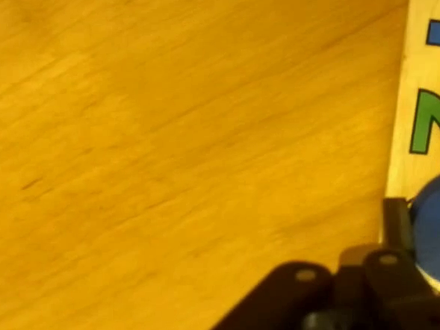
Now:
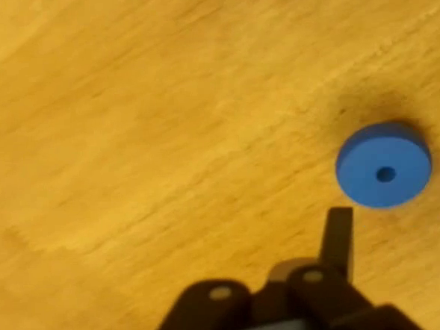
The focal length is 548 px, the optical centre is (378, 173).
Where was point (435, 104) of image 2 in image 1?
[5, 179]
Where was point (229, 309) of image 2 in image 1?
on the gripper
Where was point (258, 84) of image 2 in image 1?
out of view
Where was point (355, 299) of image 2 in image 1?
on the gripper
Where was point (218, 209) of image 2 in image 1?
out of view
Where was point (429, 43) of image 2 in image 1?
out of view
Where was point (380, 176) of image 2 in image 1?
moved
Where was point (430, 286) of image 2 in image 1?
out of view
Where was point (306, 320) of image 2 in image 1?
on the gripper
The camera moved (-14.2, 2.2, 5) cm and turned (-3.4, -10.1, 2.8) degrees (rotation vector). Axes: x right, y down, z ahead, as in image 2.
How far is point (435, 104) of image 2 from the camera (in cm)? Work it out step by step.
Same point in image 1: (5, 179)
Lens distortion: small
With the camera's turn undone = (5, 179) rotated by (3.4, 10.1, -2.8) degrees = (132, 162)
Parallax in x = 132 - 435 = -303 px
Pixels from centre = 132 - 378 = -246 px
Depth = (focal length * move right - pixels from centre * move ahead) / parallax = (548 * (-14.2) - (-246) * 5) / (-303) = (-7781.6 - (-1230)) / (-303) = -6551.6 / (-303) = 21.6 cm
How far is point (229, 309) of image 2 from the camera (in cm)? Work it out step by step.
Same point in image 1: it moves with the camera, so can't triangulate
Depth: about 10.6 cm
